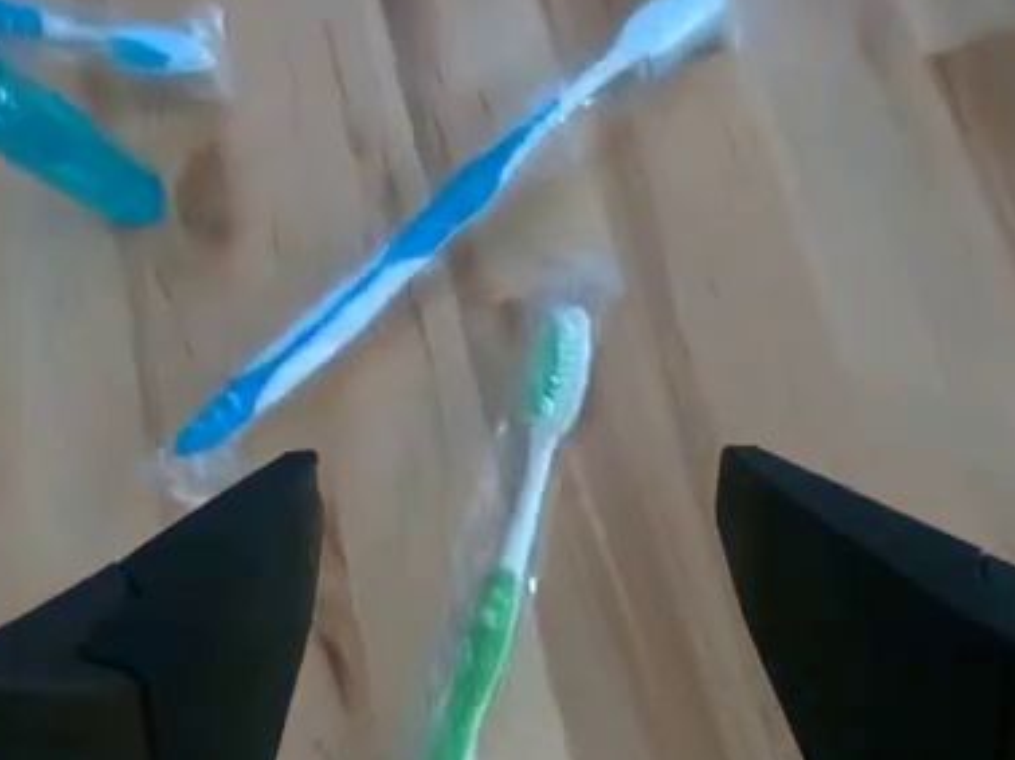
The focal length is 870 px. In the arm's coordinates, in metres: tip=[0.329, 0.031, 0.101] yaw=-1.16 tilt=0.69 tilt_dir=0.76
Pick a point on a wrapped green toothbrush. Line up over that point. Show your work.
Wrapped green toothbrush: pixel (492, 619)
Spot straight below the gripper: (613, 524)
Offset right in the image: about -0.028 m
Offset up in the image: about -0.022 m
Image right, in the arm's axes = (cos(yaw), sin(yaw)) = (cos(-1.16), sin(-1.16)) = (0.399, -0.917)
Image up, in the arm's axes = (-sin(yaw), cos(yaw)) = (0.917, 0.399)
Move = offset right * image right + offset up * image up = -0.028 * (0.399, -0.917) + (-0.022) * (0.917, 0.399) = (-0.031, 0.017) m
New position = tip + move = (0.329, 0.031) + (-0.031, 0.017) = (0.298, 0.048) m
Distance to move = sqrt((-0.031)^2 + 0.017^2) = 0.035 m
Lined up before the move (within 0.02 m)? 0.035 >= 0.02, so no
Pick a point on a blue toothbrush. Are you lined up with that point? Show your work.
Blue toothbrush: pixel (433, 251)
Spot straight below the gripper: (613, 524)
Offset right in the image: about -0.040 m
Offset up in the image: about 0.066 m
Image right, in the arm's axes = (cos(yaw), sin(yaw)) = (cos(-1.16), sin(-1.16)) = (0.399, -0.917)
Image up, in the arm's axes = (-sin(yaw), cos(yaw)) = (0.917, 0.399)
Move = offset right * image right + offset up * image up = -0.040 * (0.399, -0.917) + 0.066 * (0.917, 0.399) = (0.045, 0.063) m
New position = tip + move = (0.329, 0.031) + (0.045, 0.063) = (0.374, 0.094) m
Distance to move = sqrt(0.045^2 + 0.063^2) = 0.077 m
Lined up (within 0.02 m)? 0.077 >= 0.02, so no
